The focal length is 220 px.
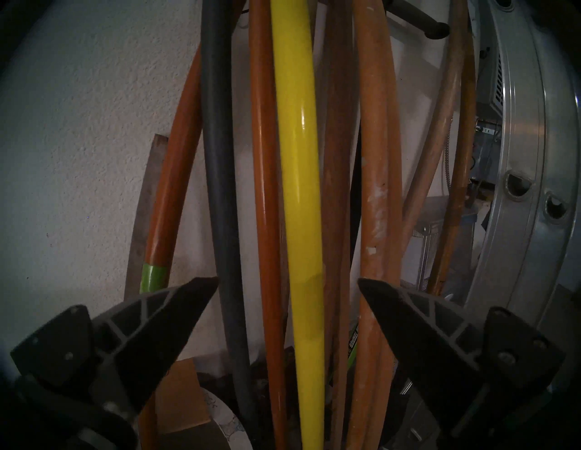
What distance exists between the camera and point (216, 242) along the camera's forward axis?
24.2cm

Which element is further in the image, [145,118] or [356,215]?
[356,215]

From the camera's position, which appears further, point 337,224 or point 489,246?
point 489,246

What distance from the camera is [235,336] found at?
0.29 metres

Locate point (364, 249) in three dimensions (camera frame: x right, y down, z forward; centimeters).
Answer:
(7.1, 2.4, 20.3)

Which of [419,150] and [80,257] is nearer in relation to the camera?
[80,257]

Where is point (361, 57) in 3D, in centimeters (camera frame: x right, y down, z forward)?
(6.7, -15.2, 18.2)

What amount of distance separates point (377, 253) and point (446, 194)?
0.71 meters

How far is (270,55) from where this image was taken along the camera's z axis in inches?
7.07

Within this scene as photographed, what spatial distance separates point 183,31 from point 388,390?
1.749 ft

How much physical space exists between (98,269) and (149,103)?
242mm

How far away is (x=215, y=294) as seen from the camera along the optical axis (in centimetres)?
40.8

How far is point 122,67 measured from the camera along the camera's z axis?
8.23 inches

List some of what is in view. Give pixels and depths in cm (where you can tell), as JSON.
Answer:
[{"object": "glossy yellow broom handle", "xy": [301, 188]}, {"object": "matte dark grey pole", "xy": [216, 157], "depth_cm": 21.3}, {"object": "lacquered orange-brown handle", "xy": [263, 188], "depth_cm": 20.3}]

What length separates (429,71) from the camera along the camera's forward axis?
0.46 meters

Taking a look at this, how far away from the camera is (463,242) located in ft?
1.95

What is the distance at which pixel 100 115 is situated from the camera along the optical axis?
0.22 metres

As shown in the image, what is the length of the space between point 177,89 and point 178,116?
76 millimetres
